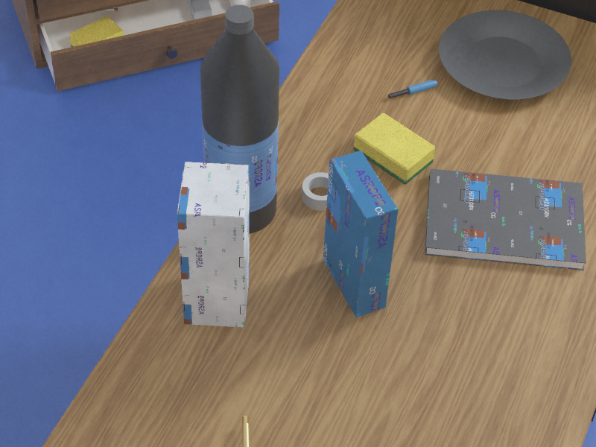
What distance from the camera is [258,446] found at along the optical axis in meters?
1.413

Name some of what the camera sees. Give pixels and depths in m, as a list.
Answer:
- book (505,219): 1.614 m
- plate (505,54): 1.827 m

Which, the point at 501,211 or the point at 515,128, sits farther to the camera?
the point at 515,128

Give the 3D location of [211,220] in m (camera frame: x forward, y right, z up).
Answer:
(1.375, -0.091, 0.003)

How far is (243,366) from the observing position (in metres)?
1.479

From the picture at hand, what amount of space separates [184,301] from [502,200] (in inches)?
16.81

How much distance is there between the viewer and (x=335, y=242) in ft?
4.978

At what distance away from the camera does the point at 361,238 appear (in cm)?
142.6

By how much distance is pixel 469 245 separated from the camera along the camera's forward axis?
158.6cm

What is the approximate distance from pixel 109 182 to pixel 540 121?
140.1 cm

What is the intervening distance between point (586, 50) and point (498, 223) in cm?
37.2

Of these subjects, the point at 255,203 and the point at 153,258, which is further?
the point at 153,258

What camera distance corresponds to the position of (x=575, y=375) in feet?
4.869

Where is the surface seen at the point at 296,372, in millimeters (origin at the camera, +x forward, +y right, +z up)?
(1476, -2, -167)

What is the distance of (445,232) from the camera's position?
1.598 metres

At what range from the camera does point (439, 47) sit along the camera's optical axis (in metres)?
1.810

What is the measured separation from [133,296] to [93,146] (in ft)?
1.471

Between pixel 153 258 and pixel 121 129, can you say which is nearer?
pixel 153 258
